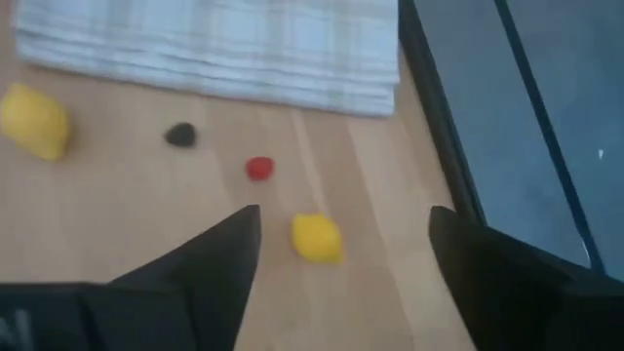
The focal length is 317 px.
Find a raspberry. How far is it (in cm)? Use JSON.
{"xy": [259, 168], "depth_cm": 30.1}
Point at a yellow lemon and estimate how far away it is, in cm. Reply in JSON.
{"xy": [316, 237], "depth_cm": 29.0}
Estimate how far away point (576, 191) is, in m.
1.359
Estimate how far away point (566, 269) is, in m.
0.064
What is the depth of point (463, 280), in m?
0.086
